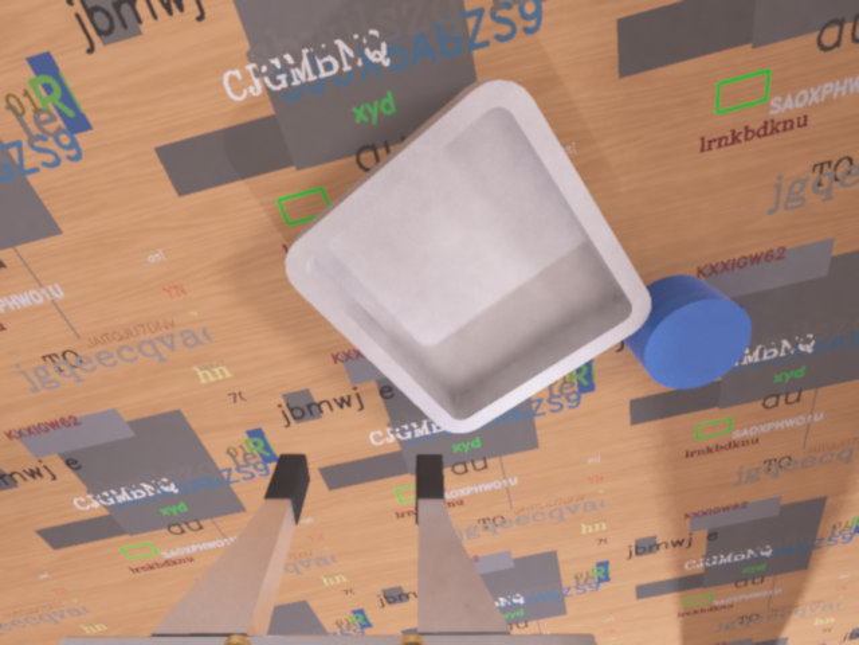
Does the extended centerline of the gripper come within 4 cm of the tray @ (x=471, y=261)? no
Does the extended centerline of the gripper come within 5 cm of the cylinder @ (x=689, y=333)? no
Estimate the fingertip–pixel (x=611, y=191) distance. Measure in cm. It measures 14.8 cm.
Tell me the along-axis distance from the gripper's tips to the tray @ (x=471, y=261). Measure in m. Roughly 0.081 m.
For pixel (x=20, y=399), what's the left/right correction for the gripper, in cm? That's 17.9 cm to the left.
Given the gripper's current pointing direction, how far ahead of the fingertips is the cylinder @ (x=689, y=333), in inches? 2.5 in.
